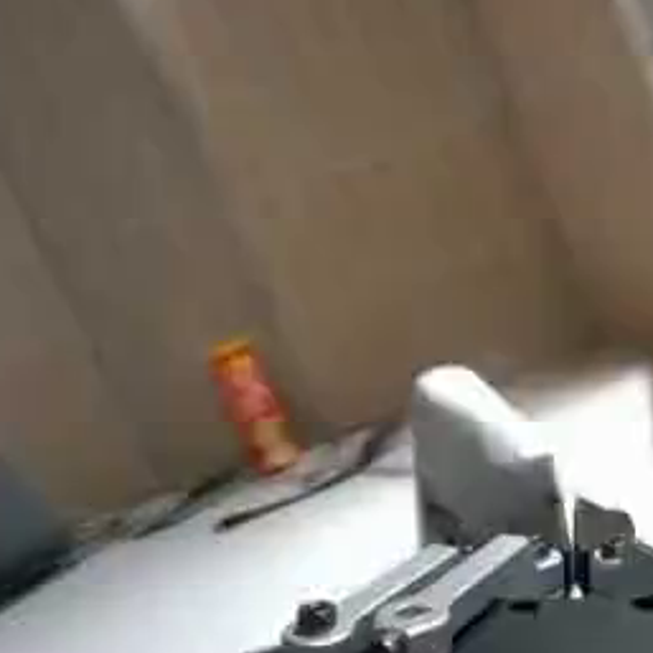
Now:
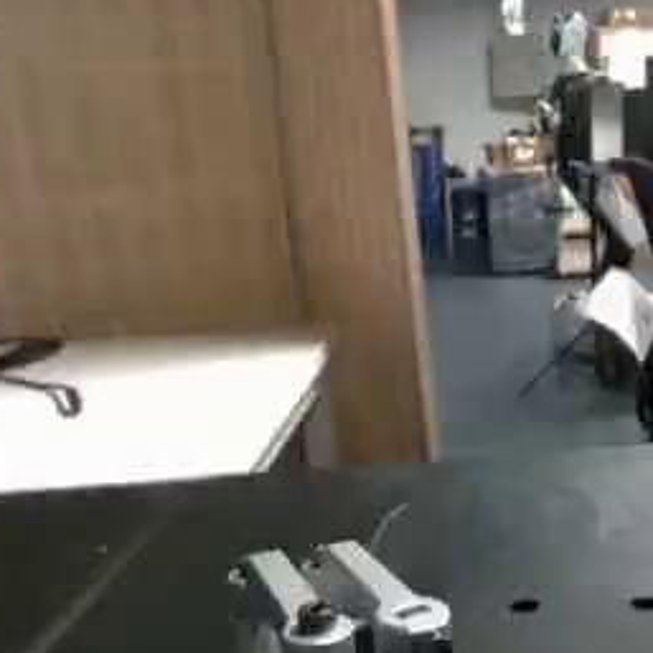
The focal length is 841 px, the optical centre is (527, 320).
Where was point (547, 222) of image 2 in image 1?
out of view
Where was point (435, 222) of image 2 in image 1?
hidden
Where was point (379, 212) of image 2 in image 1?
out of view
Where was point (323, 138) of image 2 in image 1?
[582, 166]
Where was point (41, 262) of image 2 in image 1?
[358, 349]
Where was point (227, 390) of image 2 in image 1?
[587, 438]
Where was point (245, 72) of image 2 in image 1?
[483, 123]
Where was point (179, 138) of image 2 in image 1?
[442, 203]
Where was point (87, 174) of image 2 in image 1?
[375, 260]
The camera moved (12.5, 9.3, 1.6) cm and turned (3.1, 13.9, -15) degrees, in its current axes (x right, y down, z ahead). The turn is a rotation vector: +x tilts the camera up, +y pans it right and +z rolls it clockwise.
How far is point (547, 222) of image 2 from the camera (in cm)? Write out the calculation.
In image 1: out of view, so can't triangulate
Depth ≈ 618.7 cm
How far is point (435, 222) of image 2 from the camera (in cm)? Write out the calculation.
In image 1: hidden, so can't triangulate
Depth ≈ 676.0 cm
